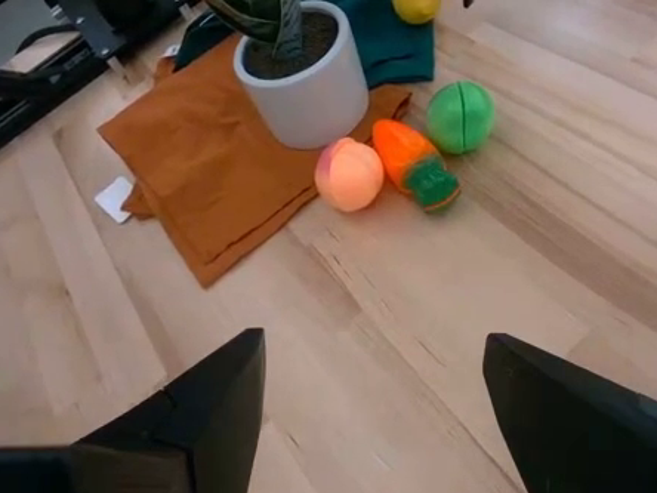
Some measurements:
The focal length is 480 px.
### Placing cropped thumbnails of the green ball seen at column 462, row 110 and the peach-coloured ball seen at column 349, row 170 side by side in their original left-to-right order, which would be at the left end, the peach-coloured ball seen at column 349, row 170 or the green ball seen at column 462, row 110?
The peach-coloured ball

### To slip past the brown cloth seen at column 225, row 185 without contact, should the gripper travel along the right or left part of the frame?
Right

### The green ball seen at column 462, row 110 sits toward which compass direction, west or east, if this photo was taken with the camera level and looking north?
East

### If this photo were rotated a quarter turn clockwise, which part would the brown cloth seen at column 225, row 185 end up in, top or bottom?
Top

